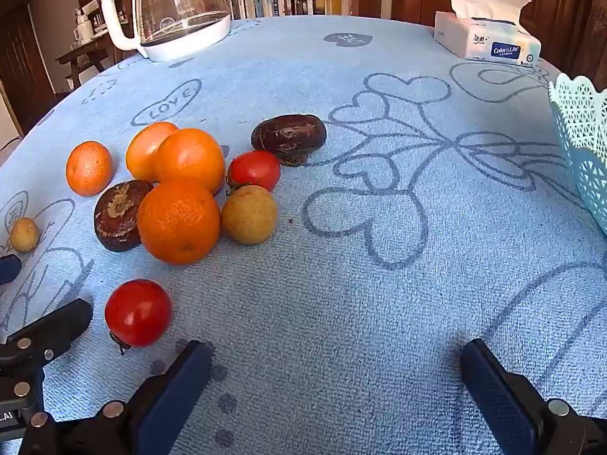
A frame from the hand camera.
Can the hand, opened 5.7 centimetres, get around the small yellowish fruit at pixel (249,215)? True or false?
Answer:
True
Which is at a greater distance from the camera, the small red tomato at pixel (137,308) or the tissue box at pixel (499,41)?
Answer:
The tissue box
